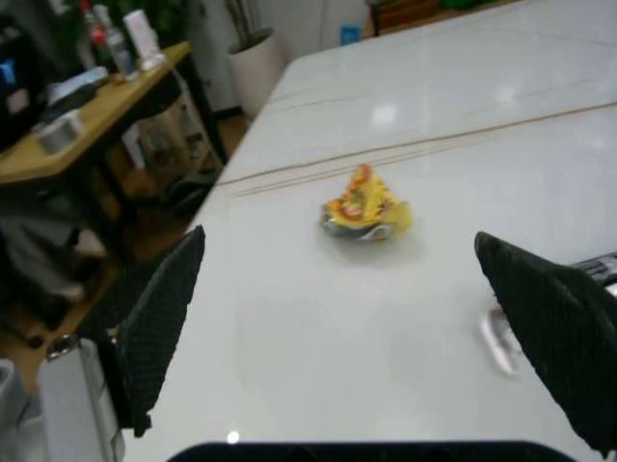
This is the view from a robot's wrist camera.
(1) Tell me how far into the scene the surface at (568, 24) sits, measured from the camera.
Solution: It's about 45.1 cm away.
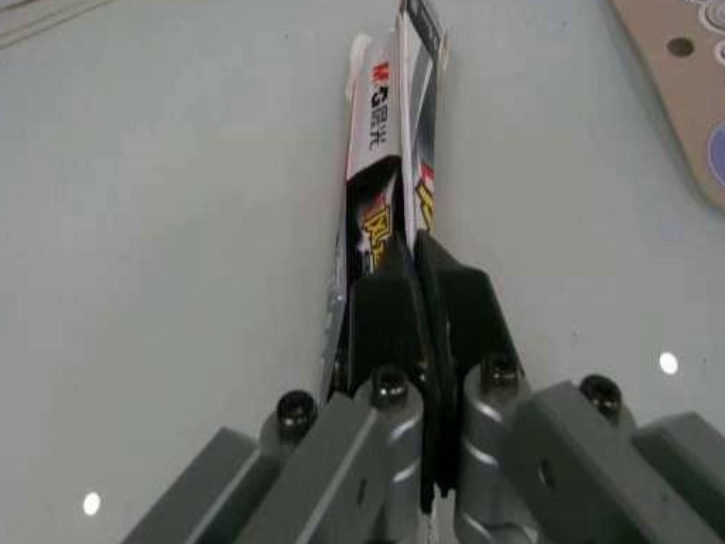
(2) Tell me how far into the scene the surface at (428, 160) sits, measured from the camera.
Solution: It's about 14.4 cm away.
